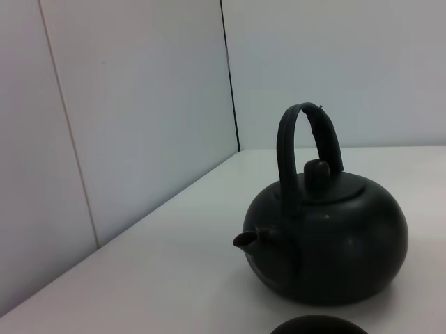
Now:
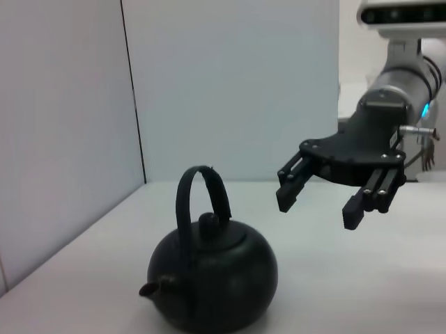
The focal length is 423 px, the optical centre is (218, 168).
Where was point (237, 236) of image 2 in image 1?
[354, 188]
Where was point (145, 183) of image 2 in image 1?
[239, 151]
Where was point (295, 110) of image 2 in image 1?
[417, 61]
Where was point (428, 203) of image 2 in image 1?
out of view
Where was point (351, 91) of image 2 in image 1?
out of view
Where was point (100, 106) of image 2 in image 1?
[192, 64]
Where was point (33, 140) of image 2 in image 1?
[124, 93]
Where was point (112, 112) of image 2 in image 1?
[205, 71]
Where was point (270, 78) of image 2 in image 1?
[385, 23]
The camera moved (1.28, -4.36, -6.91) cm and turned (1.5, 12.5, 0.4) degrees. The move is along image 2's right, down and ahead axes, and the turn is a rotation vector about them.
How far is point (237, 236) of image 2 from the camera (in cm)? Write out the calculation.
Match in image 1: (354, 188)
Lens distortion: small
Corrected for the turn = (354, 188) rotated by (-1.5, -12.5, -0.4) degrees = (258, 197)
Shift in y = 197 − 236 = -39 px
Pixels from centre = 197 − 168 = 29 px
Depth = (focal length × move down − pixels from centre × move ahead) ÷ shift = (423 × (-4.36) − 29 × (-6.91)) ÷ (-39) = (-1844.28 − (-200.39)) ÷ (-39) = -1643.89 ÷ (-39) = 42.2 cm
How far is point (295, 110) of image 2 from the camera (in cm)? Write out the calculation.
Match in image 1: (417, 61)
Lens distortion: small
Corrected for the turn = (417, 61) rotated by (-1.5, -12.5, -0.4) degrees = (312, 79)
Shift in y = 79 − 110 = -31 px
Pixels from centre = 79 − 168 = -89 px
Depth = (focal length × move down − pixels from centre × move ahead) ÷ shift = (423 × (-4.36) − (-89) × (-6.91)) ÷ (-31) = (-1844.28 − 614.99) ÷ (-31) = -2459.27 ÷ (-31) = 79.3 cm
